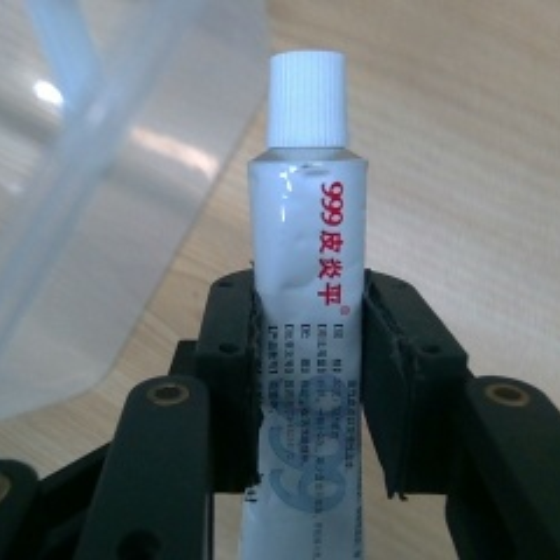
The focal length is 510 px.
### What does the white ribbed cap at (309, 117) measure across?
About 1.4 centimeters across.

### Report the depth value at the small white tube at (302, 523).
It's about 9.5 centimeters away.

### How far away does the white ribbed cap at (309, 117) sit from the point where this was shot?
Its depth is about 9.2 centimeters.

